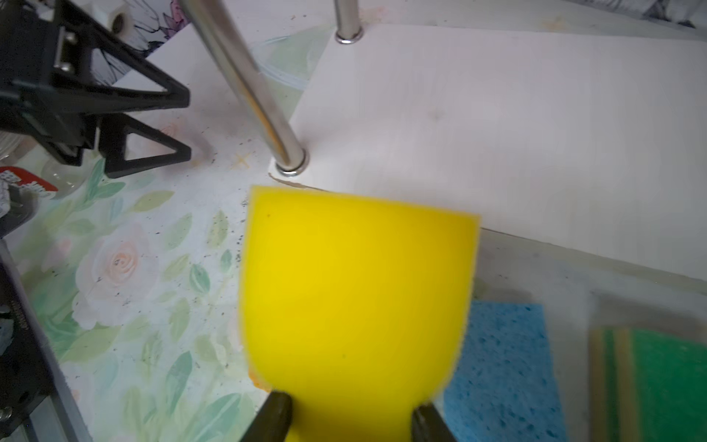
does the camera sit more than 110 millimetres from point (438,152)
Yes

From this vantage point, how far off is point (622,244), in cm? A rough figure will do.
Point (622,244) sits about 15 centimetres away.

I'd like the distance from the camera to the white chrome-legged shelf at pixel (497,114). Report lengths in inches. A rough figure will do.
Estimated at 8 inches.

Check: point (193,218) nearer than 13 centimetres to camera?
No

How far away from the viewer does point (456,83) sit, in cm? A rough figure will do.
I'd say 22 centimetres.

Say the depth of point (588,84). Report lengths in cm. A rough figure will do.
Maybe 20 centimetres.

